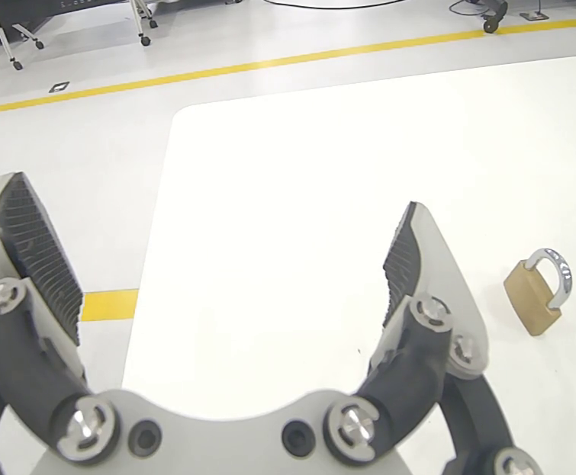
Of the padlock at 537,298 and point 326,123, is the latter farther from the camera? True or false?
True
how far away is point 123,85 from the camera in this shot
2.013 metres, roughly.
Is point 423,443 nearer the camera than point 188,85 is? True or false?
True
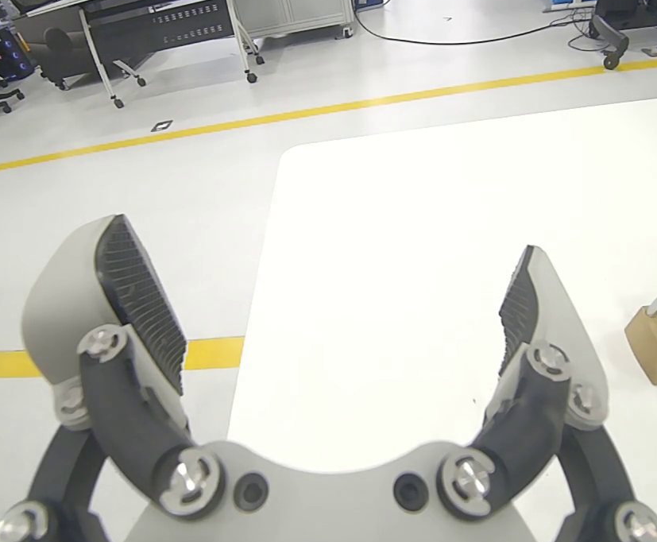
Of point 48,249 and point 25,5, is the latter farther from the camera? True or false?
True
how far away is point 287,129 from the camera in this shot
2.011 metres, roughly.
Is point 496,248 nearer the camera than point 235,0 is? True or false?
True
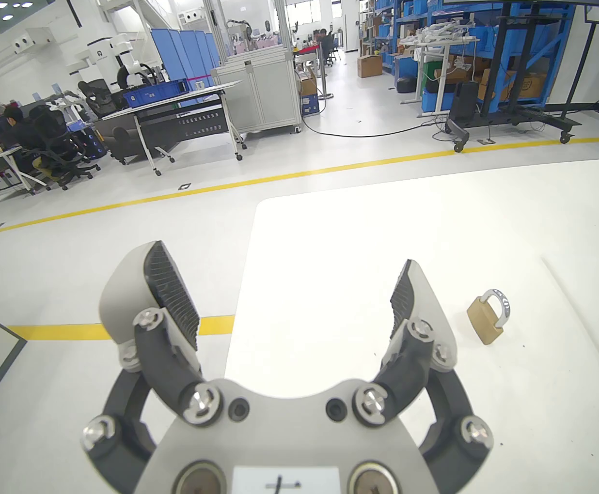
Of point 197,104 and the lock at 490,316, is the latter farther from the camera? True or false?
False
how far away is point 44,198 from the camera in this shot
2.982 metres, roughly.
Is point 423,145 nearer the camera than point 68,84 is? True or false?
True
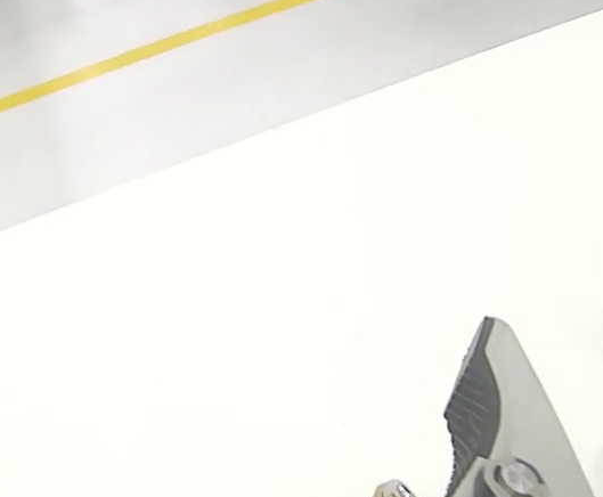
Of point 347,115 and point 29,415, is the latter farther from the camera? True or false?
False
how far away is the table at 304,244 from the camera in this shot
0.418 metres, roughly.
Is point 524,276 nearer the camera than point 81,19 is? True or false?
True
